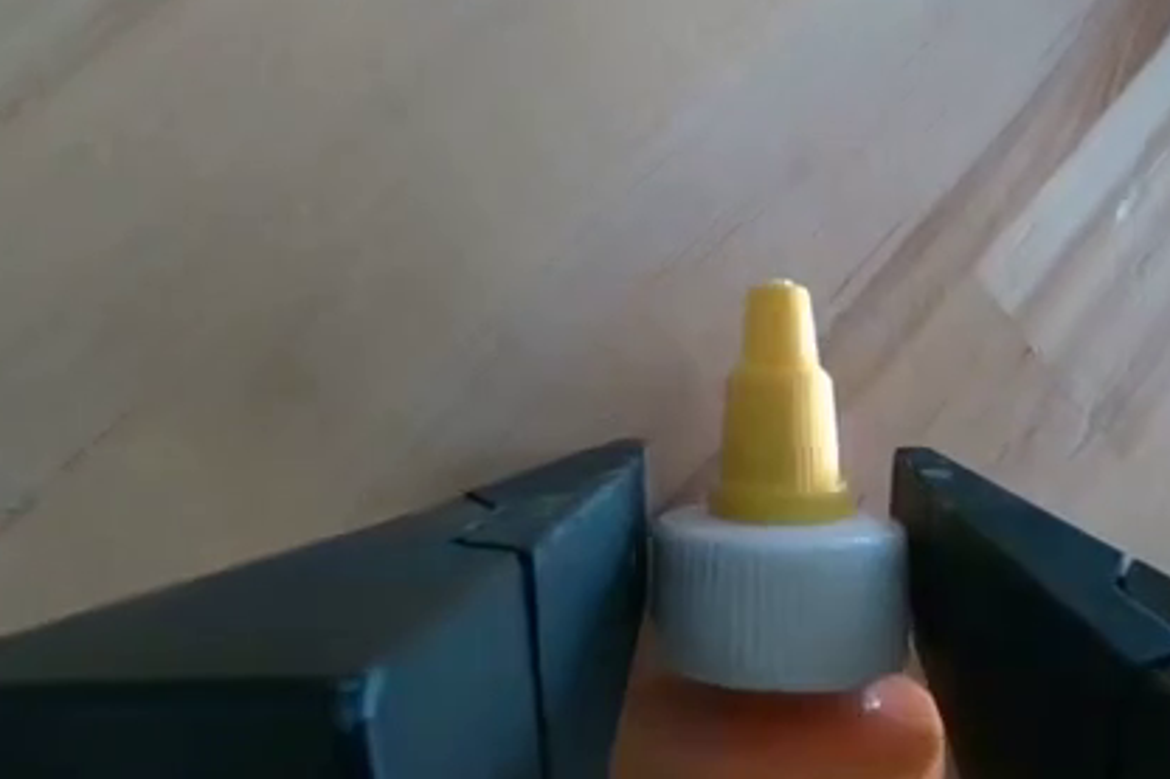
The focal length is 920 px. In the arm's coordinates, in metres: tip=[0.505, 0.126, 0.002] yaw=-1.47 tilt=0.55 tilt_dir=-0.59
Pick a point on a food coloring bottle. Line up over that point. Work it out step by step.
Food coloring bottle: pixel (769, 659)
Going straight down, the gripper lands at: (781, 483)
Error right in the picture ≈ -0.011 m
Error up in the picture ≈ -0.014 m
Picture right, in the arm's axes = (cos(yaw), sin(yaw)) = (cos(-1.47), sin(-1.47)) = (0.101, -0.995)
Picture up, in the arm's axes = (-sin(yaw), cos(yaw)) = (0.995, 0.101)
Move = error right × picture right + error up × picture up = -0.011 × (0.101, -0.995) + (-0.014) × (0.995, 0.101) = (-0.015, 0.010) m
Goal = tip + move = (0.505, 0.126) + (-0.015, 0.010) = (0.490, 0.136) m
Length of the move = √((-0.015)² + 0.010²) = 0.018 m
Already lined up (within 0.02 m)? 0.018 < 0.02, so yes
